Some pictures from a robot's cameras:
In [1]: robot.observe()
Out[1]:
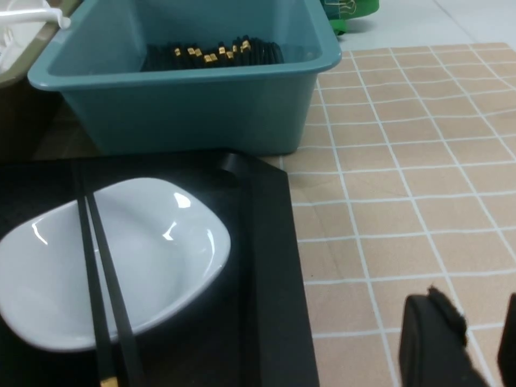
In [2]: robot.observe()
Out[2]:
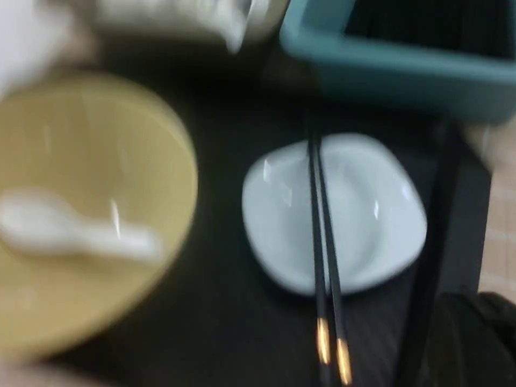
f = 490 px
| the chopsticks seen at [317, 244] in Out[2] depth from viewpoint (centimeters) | 35 |
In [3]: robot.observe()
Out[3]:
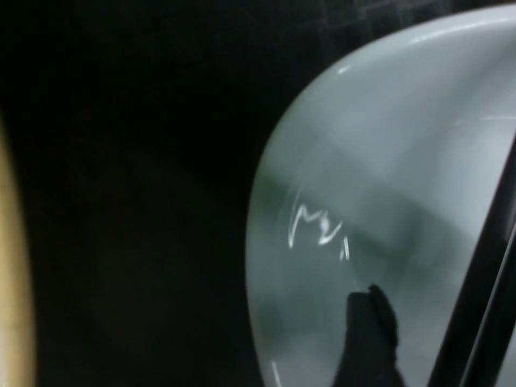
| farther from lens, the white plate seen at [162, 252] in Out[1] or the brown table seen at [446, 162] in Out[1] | brown table |
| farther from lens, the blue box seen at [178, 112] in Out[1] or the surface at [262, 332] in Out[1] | blue box seen at [178, 112] in Out[1] |
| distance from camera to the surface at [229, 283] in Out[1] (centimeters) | 32 |
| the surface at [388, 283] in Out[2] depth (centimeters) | 36 |
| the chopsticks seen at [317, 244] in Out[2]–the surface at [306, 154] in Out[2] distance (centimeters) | 8 |
